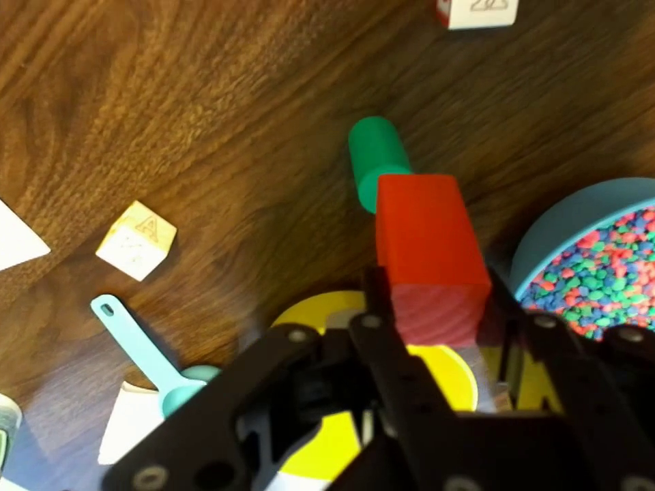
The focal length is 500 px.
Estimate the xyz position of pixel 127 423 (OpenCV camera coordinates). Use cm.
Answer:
(-17.1, 15.2, 43.0)

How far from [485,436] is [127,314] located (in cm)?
31.3

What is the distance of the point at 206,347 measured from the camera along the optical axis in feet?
1.286

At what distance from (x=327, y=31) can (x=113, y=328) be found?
0.815 ft

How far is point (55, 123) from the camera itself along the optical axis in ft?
0.911

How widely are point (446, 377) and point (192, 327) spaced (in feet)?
0.620

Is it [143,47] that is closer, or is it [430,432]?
[430,432]

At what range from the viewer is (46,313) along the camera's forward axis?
36.3 cm

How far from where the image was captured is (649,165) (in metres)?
0.310

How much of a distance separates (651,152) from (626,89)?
0.165 feet

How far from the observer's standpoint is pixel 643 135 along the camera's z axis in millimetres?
297

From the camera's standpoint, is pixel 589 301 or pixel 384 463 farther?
pixel 589 301

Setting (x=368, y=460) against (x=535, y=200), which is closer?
(x=368, y=460)

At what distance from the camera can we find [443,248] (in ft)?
0.503

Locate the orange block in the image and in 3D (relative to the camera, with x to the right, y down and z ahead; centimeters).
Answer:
[432,228], at (3.4, -0.5, 16.1)

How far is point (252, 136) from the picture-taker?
0.287 metres

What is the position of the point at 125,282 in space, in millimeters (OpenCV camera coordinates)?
(-140, 26, 349)

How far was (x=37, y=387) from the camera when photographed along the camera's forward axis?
16.24 inches
